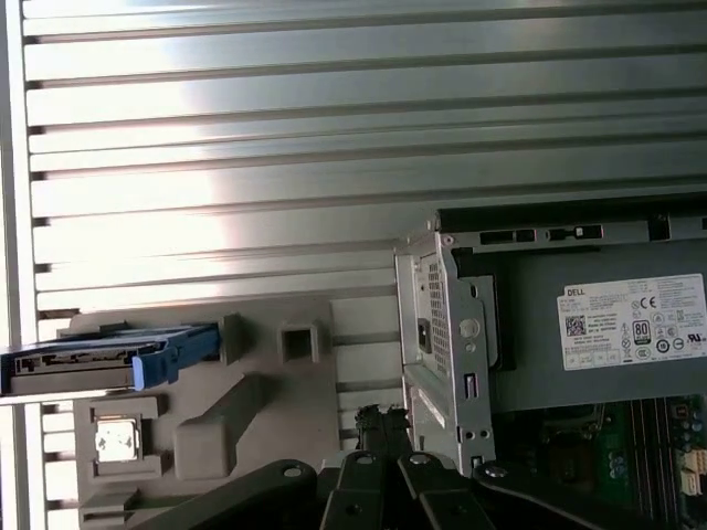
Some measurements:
The camera depth at the spot at pixel (x=267, y=410) is 36.1 cm.
The camera depth at the spot at pixel (x=307, y=368) is 36.4 cm.
The camera depth at the spot at pixel (x=640, y=374) is 21.8 cm.
